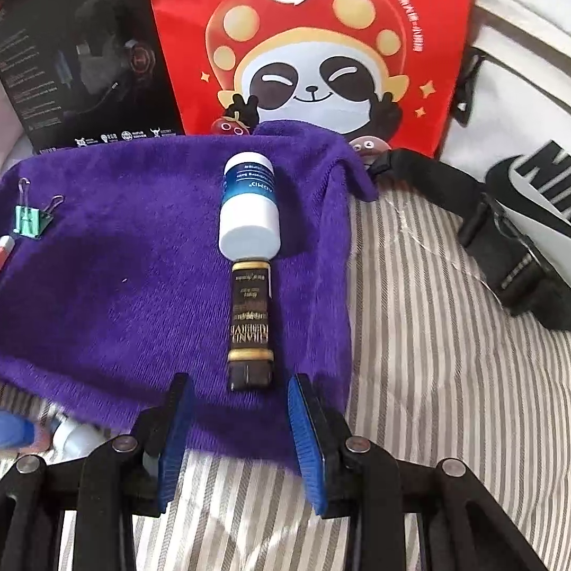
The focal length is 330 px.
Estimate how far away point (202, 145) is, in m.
0.233
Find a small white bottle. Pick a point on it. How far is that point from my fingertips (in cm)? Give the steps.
Where the fingertips would meet: pixel (244, 389), depth ≈ 12.9 cm
Small white bottle: pixel (250, 232), depth ≈ 17.8 cm
Ahead = object depth − fingertip depth = 17.8 − 12.9 = 4.9 cm
Right of the fingertips ≈ 0.4 cm
Down from the fingertips ≈ -7.4 cm
Total distance = √(ahead² + right² + down²) = √(4.9² + 0.4² + (-7.4)²) = 8.9 cm
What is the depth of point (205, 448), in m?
0.125
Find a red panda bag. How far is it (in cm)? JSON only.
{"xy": [344, 36], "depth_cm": 16.1}
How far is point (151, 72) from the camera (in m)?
0.228
